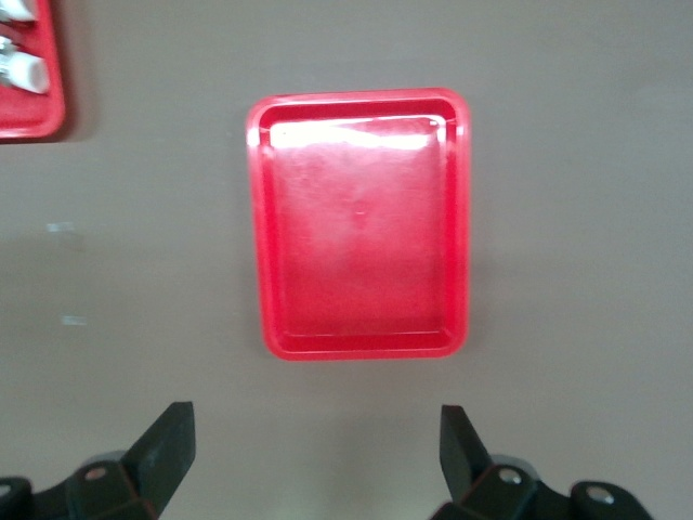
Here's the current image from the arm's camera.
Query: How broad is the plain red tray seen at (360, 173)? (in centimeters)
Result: 26.3
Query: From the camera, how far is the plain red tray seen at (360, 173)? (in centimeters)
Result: 53.6
